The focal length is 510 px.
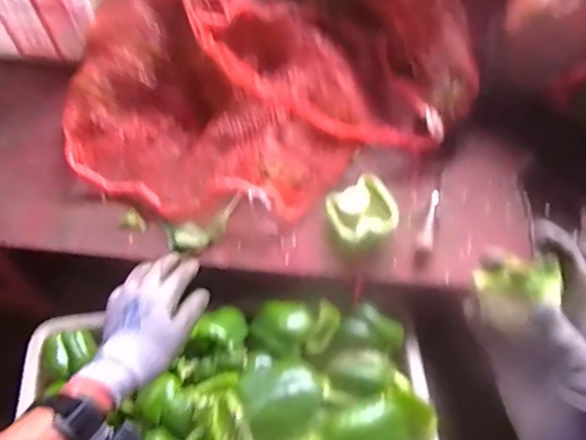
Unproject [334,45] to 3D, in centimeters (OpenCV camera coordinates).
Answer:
(6.4, -26.4, 78.9)

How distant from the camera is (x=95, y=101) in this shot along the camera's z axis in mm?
760

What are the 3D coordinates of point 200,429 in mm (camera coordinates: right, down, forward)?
(-107, 244, 589)

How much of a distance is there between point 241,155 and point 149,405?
34.2cm

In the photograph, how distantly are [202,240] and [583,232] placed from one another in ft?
1.667

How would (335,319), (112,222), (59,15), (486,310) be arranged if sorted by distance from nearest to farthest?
(486,310), (335,319), (112,222), (59,15)

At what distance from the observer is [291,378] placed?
596mm

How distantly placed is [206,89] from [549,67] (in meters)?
0.489

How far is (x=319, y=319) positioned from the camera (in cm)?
65.6

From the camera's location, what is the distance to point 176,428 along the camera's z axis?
0.594 m

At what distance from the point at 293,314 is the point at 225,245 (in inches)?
5.07

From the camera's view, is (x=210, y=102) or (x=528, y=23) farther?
(x=210, y=102)

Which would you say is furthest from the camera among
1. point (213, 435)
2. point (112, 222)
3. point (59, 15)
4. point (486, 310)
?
point (59, 15)

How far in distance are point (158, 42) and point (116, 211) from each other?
0.860ft

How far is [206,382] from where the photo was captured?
2.024 feet

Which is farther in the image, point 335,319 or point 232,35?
point 232,35

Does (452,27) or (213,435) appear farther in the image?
(452,27)

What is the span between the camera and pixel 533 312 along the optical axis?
11.92 inches

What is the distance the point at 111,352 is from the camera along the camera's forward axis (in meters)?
0.498

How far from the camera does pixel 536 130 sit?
81.5 centimetres

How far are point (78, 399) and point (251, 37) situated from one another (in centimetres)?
51.5

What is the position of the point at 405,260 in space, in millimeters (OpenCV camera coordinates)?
(149, 55, 668)

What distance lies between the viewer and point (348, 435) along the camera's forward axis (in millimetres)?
557
